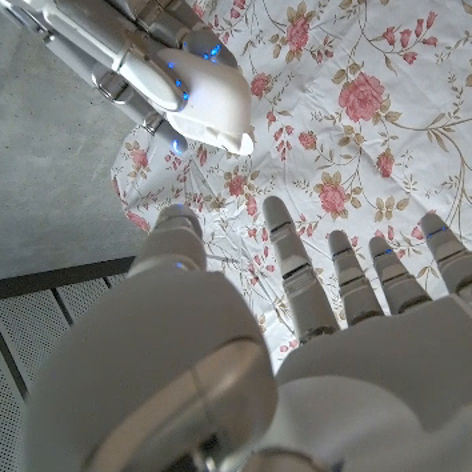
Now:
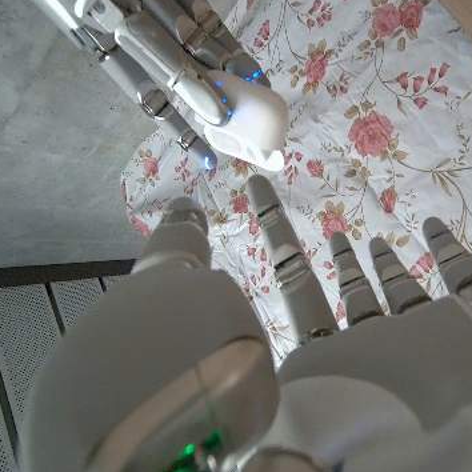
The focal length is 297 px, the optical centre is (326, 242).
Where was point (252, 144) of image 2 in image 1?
moved
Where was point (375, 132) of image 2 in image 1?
[365, 95]
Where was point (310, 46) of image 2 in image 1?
[289, 10]
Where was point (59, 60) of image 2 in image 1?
[29, 56]
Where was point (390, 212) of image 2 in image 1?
[387, 176]
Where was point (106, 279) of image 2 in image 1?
[111, 278]
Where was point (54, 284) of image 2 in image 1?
[60, 289]
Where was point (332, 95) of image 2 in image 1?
[318, 61]
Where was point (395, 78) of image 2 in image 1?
[381, 34]
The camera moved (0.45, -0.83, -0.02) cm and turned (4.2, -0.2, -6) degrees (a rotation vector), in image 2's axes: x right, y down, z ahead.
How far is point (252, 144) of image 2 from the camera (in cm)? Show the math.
Same point in image 1: it moved, so can't triangulate
Estimated depth ≈ 19.0 cm
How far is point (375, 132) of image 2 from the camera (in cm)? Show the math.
Same point in image 1: (365, 95)
Lens distortion: small, but non-square pixels can throw off triangulation
Estimated depth ≈ 57.2 cm
